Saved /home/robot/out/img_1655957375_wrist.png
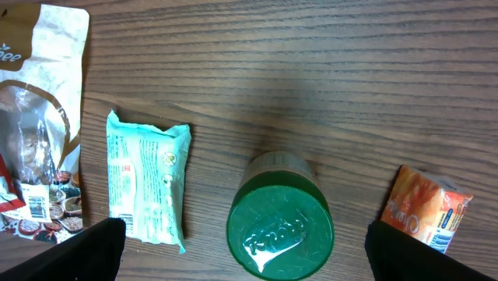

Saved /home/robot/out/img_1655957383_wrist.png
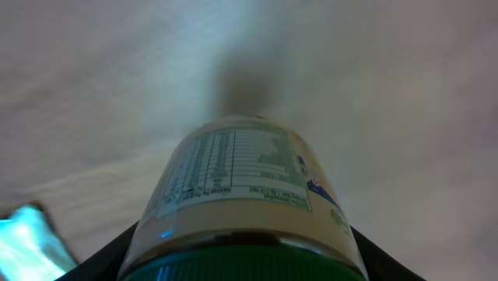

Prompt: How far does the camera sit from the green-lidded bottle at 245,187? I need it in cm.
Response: 6.5

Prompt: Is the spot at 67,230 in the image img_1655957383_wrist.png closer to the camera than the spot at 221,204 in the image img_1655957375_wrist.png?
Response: No.

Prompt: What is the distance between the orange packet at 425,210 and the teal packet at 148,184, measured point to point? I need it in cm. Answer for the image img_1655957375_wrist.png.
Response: 21.8

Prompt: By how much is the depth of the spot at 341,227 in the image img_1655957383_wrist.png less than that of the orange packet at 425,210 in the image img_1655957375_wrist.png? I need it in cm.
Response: 10.1

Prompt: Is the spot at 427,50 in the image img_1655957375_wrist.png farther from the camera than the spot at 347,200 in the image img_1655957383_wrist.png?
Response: No.

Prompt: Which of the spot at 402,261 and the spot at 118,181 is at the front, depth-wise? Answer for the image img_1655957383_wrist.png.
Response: spot at 118,181

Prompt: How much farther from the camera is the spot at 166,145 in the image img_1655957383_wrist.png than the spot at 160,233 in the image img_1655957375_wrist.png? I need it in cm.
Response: 4.4

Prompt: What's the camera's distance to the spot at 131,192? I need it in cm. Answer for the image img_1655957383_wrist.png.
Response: 29.9

